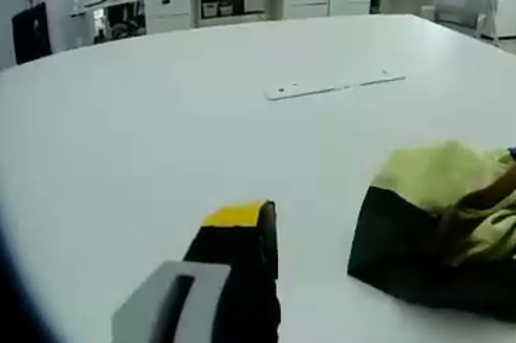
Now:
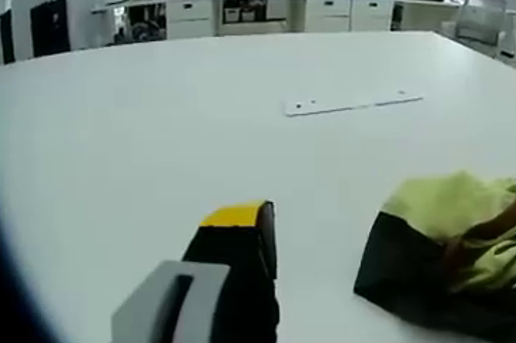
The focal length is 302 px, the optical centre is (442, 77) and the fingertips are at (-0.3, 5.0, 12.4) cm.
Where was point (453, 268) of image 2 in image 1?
[450, 240]
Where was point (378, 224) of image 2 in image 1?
[369, 199]
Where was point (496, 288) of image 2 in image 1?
[496, 259]
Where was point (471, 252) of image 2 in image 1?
[466, 222]
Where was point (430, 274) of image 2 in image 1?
[426, 248]
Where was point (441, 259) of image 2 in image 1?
[436, 232]
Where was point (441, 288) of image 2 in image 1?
[438, 261]
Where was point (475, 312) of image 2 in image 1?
[475, 287]
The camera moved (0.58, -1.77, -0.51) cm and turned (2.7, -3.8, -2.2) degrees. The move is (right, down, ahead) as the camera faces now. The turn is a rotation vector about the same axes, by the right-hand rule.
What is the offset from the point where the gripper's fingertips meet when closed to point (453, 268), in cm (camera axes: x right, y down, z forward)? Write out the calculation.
In image 1: (450, 240)
Lens distortion: too large to triangulate
Estimated depth ≈ 21.0 cm
Right of the camera ≈ 0.9 cm
Down from the camera ≈ 15.6 cm
Offset = (right, down, depth) - fingertips = (0.9, 15.6, 21.0) - (-0.3, 5.0, 12.4) = (1.2, 10.6, 8.6) cm
Would closing now pinch that exact spot? no
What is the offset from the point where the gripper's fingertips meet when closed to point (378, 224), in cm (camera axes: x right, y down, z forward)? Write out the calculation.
In image 1: (369, 199)
Lens distortion: too large to triangulate
Estimated depth ≈ 25.6 cm
Right of the camera ≈ -6.1 cm
Down from the camera ≈ 13.8 cm
Offset = (right, down, depth) - fingertips = (-6.1, 13.8, 25.6) - (-0.3, 5.0, 12.4) = (-5.8, 8.8, 13.2) cm
Would closing now pinch that exact spot? no
